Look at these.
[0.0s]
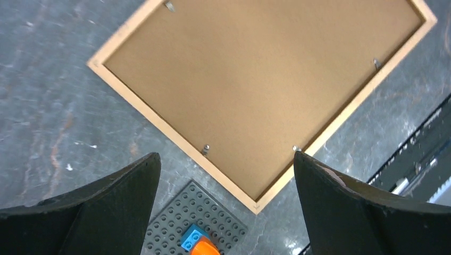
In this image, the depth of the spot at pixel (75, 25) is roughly 31.9 cm.
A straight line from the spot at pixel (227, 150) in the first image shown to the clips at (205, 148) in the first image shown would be 3.5 cm long.
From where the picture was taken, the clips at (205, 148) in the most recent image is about 35.4 cm away.
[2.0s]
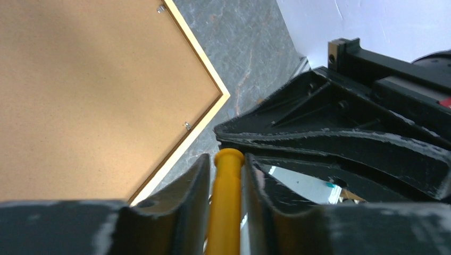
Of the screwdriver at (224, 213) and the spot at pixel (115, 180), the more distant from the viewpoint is the spot at pixel (115, 180).
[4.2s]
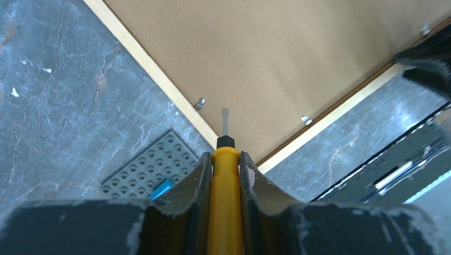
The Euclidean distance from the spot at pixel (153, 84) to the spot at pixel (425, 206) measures 50.5 cm.
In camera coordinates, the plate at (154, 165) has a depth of 30.8 cm.
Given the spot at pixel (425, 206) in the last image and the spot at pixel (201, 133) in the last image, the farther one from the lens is the spot at pixel (425, 206) in the last image.
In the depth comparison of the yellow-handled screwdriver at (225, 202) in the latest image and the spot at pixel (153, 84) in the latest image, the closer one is the yellow-handled screwdriver at (225, 202) in the latest image.
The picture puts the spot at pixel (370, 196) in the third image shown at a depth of 38.7 cm.
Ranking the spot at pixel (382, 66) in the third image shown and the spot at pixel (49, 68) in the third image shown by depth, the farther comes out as the spot at pixel (382, 66) in the third image shown.
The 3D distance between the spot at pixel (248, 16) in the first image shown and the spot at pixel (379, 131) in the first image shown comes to 30.0 cm.
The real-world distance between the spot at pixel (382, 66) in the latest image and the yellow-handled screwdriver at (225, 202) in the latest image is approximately 32.2 cm.
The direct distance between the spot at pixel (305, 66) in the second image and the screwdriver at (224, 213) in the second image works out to 74.4 cm.
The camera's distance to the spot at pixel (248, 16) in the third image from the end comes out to 34.2 cm.
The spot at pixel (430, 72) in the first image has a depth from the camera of 40.4 cm.
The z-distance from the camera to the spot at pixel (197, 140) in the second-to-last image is 44.8 cm.
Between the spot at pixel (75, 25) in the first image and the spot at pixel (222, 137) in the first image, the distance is 26.3 cm.
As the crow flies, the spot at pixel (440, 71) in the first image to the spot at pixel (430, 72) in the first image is 1.9 cm.
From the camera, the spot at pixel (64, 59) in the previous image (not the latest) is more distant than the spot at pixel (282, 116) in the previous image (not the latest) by 14.0 cm.
